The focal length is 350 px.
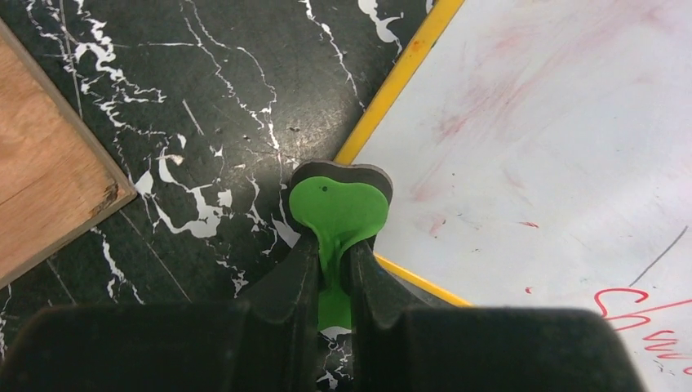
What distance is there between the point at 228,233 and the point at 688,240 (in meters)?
0.18

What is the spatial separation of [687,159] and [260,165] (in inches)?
6.06

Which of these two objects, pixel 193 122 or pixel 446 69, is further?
pixel 193 122

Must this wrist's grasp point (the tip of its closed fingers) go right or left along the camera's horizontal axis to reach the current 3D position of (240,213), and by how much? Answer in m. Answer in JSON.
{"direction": "left", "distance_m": 0.042}

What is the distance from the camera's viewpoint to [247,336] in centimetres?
4.2

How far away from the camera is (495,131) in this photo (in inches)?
5.15

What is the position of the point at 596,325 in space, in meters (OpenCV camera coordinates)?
(0.024, 0.012, 0.032)

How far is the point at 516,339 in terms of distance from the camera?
3.1 cm

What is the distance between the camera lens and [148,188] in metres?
0.15

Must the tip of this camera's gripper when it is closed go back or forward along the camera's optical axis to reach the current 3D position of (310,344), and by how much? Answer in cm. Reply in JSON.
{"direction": "back", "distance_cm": 5.4}

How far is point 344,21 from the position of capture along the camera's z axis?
0.16 m

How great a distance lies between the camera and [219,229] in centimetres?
15.5

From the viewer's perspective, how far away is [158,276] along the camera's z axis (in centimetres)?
15.1

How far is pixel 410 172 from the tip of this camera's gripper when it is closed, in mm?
43

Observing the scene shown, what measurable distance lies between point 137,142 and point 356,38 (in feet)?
0.35

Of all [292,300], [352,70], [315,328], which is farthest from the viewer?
[352,70]

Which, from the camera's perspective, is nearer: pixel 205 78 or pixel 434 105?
pixel 434 105

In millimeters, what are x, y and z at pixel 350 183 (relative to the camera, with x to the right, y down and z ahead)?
(4, -5, 120)

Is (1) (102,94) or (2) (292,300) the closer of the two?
(2) (292,300)

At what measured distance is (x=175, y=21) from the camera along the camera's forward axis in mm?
149

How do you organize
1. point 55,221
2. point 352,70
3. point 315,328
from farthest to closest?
point 352,70 > point 55,221 > point 315,328

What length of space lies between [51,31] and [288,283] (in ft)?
0.48

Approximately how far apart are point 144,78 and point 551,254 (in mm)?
189

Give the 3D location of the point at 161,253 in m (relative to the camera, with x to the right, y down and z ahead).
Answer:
(-0.077, 0.023, 0.151)

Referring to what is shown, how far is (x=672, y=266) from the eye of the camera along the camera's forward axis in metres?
0.13

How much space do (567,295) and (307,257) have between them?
127mm

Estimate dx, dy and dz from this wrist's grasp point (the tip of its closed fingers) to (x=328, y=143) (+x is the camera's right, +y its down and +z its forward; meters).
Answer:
(-0.003, -0.043, 0.012)
